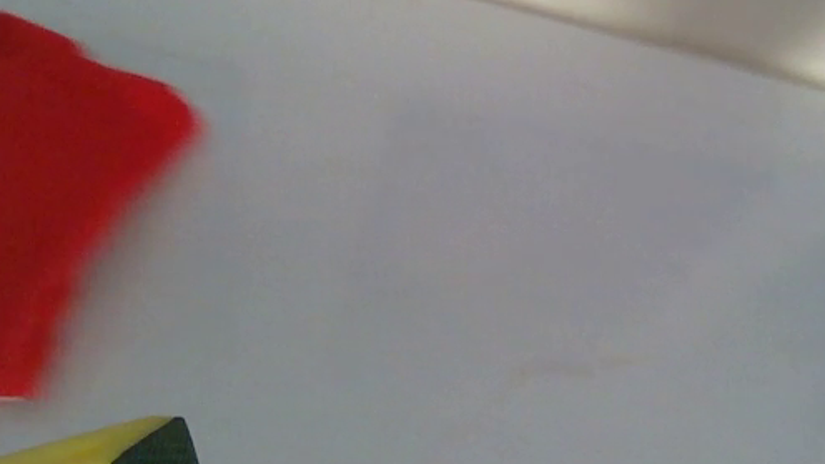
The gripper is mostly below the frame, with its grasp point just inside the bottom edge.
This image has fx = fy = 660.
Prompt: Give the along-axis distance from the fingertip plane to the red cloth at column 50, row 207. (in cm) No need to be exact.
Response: Approx. 16 centimeters.

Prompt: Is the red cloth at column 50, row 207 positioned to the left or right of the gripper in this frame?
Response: Left.

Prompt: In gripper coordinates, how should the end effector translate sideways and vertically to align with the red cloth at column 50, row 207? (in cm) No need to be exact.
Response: Left 18 centimeters, down 4 centimeters.

